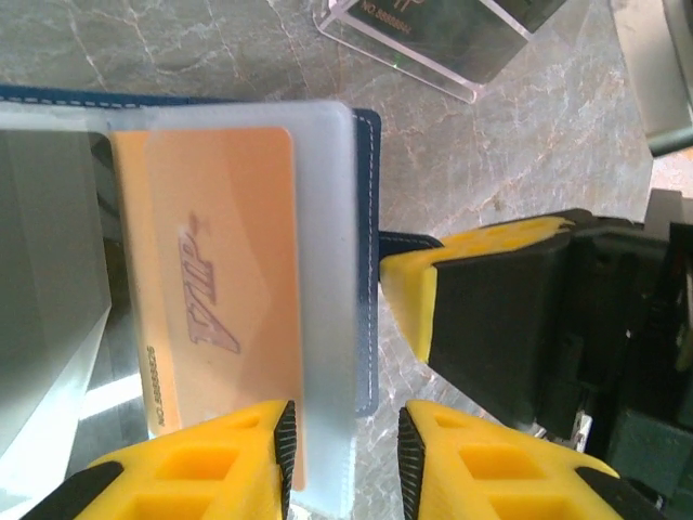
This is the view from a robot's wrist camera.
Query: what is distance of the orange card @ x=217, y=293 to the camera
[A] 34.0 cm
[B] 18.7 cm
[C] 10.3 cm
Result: C
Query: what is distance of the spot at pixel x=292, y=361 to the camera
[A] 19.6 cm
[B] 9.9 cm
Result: B
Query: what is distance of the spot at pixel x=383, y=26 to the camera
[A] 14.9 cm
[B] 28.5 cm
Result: A
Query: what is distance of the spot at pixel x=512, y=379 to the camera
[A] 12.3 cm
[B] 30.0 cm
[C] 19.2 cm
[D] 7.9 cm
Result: A
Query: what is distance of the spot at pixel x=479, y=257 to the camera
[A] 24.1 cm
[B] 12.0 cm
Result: B
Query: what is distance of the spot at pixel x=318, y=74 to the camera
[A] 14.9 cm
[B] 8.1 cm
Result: A
